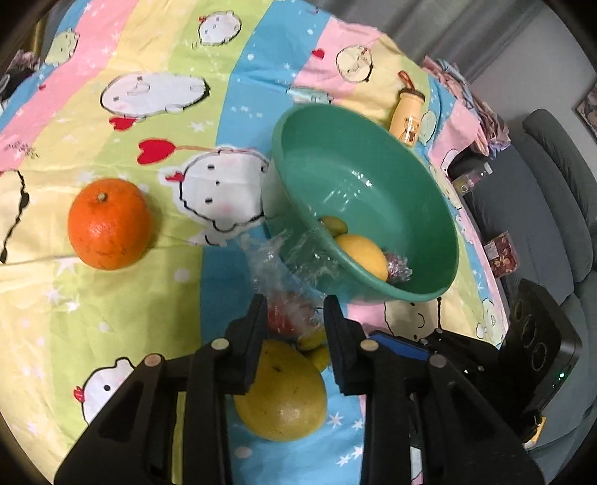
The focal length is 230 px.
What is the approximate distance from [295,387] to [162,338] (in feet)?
0.29

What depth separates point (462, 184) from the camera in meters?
0.62

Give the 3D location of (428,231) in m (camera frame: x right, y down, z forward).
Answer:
(0.148, -0.014, 0.233)

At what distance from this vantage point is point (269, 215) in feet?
0.55

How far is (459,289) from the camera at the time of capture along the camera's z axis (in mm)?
300

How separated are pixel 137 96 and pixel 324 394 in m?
0.37

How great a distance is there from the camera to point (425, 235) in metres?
0.24

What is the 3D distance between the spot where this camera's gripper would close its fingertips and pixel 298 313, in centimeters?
1.6

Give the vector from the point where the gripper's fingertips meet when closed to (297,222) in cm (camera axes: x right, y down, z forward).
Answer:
(-0.1, -4.7, -0.1)

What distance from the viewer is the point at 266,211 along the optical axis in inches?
6.85

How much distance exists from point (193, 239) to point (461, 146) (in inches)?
31.12

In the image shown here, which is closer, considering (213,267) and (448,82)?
(213,267)

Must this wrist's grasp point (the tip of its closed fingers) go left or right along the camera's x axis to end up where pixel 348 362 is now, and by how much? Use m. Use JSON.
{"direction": "right", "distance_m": 0.017}

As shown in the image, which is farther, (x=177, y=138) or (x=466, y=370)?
(x=177, y=138)

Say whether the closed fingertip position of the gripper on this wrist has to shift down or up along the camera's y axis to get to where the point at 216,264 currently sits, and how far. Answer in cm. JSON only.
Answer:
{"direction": "up", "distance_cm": 2.0}

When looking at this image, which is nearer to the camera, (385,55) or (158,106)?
(158,106)

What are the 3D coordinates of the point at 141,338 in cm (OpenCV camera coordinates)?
(-10.1, 6.0, 11.2)

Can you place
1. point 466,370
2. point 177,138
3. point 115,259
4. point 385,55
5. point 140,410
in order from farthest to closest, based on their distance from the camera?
1. point 385,55
2. point 177,138
3. point 466,370
4. point 115,259
5. point 140,410

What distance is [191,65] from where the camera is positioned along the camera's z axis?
0.28m

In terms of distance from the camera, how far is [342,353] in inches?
3.00

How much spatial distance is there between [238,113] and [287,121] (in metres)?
0.15

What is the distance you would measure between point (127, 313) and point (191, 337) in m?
0.05

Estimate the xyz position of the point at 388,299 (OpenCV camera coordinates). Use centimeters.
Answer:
(5.8, 3.6, 13.9)

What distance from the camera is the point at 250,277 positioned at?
163mm

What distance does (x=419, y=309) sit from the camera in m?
0.23

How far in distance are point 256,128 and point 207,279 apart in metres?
0.20

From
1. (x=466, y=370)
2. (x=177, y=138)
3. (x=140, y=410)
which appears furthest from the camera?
(x=177, y=138)
